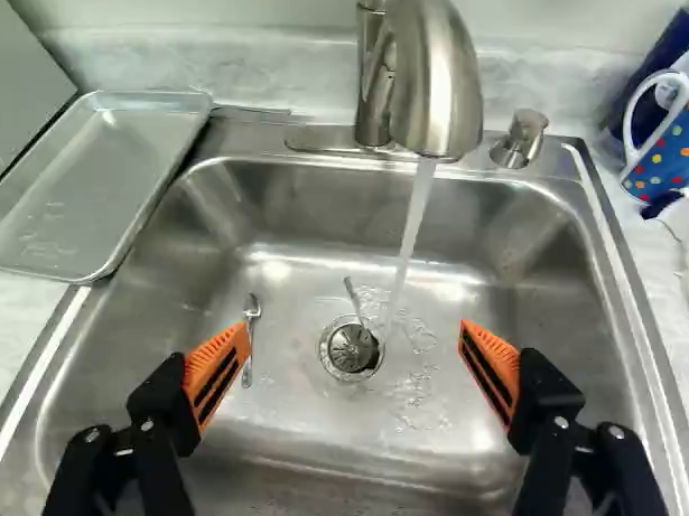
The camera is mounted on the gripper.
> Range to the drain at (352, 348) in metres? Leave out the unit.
0.47
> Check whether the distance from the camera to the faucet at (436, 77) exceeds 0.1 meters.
yes
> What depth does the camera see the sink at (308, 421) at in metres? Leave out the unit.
0.42
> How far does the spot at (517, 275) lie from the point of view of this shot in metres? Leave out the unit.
0.44
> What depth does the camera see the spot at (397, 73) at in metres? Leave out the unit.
0.15
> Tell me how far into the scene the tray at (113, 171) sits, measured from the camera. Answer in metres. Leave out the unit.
0.39
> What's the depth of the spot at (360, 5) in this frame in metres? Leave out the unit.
0.26
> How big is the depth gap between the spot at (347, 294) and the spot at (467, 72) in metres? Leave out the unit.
0.37
